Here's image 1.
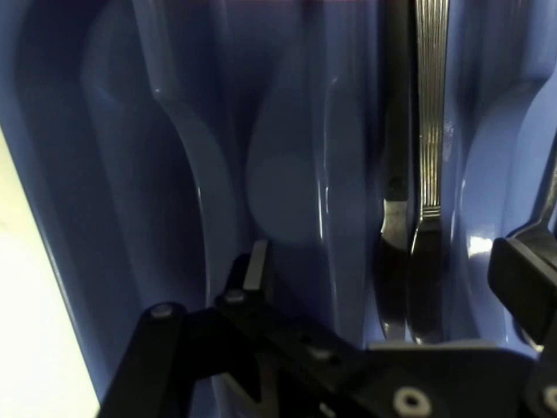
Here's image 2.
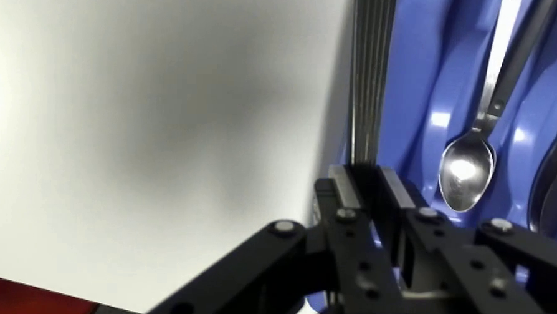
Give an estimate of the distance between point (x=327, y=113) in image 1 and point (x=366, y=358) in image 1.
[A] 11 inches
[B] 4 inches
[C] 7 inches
[B] 4 inches
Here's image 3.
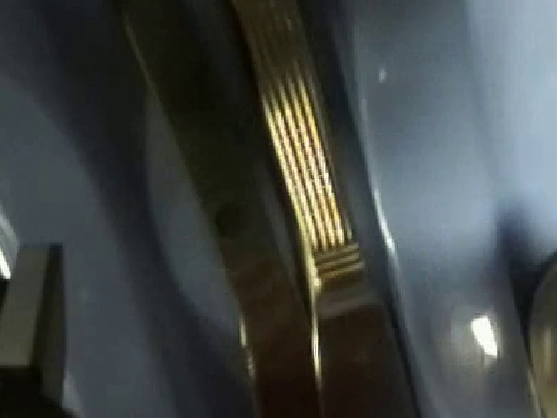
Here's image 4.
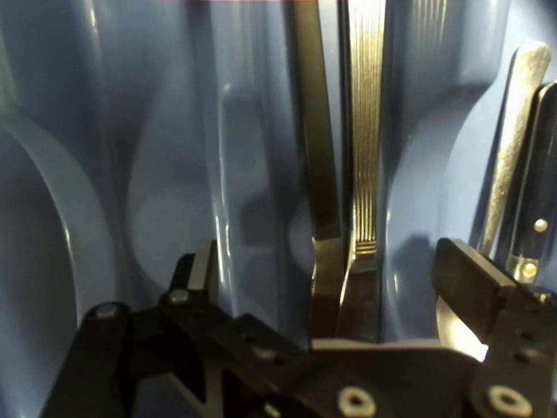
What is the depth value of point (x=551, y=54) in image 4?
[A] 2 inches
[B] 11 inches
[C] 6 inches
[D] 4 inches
[C] 6 inches
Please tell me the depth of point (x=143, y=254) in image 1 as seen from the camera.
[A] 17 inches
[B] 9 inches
[B] 9 inches
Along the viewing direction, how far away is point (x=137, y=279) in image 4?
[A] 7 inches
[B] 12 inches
[A] 7 inches
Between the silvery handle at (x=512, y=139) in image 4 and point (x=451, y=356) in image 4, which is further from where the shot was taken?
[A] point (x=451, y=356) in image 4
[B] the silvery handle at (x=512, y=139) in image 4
[B] the silvery handle at (x=512, y=139) in image 4
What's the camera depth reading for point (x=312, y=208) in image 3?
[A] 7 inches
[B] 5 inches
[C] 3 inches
[A] 7 inches
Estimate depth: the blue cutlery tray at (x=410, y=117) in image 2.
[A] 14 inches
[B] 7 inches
[A] 14 inches
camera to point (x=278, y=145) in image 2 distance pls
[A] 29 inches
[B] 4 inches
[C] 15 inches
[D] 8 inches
[C] 15 inches
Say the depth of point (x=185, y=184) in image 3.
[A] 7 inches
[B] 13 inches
[A] 7 inches
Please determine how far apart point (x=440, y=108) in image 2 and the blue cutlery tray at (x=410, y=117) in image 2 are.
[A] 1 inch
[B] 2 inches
[A] 1 inch
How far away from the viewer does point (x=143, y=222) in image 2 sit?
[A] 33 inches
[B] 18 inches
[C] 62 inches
[B] 18 inches
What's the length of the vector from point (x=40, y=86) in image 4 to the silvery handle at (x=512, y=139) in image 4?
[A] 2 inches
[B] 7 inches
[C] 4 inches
[B] 7 inches
